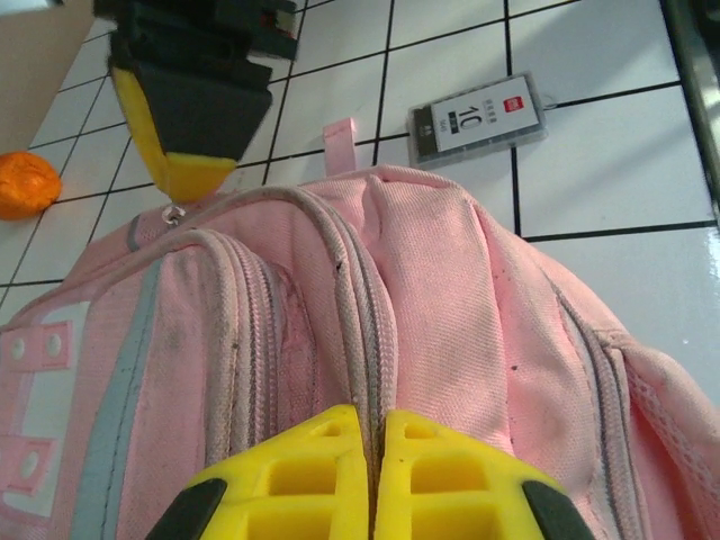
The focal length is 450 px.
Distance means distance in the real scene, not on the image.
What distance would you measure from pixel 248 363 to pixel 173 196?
135 mm

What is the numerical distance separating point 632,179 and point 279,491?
26.8cm

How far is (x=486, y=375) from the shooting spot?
0.112 meters

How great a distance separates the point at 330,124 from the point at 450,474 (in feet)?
1.124

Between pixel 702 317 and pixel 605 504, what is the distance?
0.139m

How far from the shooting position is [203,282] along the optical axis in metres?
0.135

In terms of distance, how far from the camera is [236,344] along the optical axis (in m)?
0.118

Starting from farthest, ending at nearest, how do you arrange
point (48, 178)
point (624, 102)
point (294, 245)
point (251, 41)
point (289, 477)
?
1. point (48, 178)
2. point (624, 102)
3. point (251, 41)
4. point (294, 245)
5. point (289, 477)

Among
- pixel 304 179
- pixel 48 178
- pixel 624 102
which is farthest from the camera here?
pixel 48 178

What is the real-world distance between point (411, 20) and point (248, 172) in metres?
0.198

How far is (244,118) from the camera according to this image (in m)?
0.206

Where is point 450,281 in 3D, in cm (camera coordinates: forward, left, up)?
(12.1, -2.5, -0.3)

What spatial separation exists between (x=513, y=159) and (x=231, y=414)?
0.252 metres

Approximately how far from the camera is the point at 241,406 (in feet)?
0.368

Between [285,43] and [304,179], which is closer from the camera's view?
[285,43]

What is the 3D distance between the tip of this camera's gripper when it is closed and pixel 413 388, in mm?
19

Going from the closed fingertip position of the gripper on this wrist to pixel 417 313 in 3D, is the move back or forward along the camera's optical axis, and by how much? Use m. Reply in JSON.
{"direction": "forward", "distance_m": 0.021}

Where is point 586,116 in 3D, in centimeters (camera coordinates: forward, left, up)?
(28.5, -14.8, 10.1)

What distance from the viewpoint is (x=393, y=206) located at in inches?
5.37

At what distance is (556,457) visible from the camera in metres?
0.119

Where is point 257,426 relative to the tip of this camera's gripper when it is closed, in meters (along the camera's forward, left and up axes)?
(0.018, 0.027, -0.005)

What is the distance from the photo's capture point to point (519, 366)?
126 mm

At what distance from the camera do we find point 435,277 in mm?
121

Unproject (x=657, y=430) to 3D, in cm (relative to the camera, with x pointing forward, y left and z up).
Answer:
(13.7, -9.3, -4.9)

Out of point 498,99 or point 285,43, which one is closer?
point 285,43

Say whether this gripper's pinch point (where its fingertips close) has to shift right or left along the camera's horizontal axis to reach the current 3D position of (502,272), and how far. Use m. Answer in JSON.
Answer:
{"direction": "right", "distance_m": 0.041}
